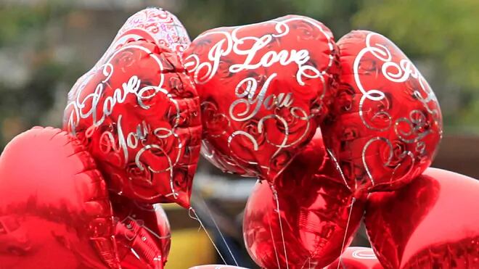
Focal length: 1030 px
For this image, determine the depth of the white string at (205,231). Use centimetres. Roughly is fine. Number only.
235
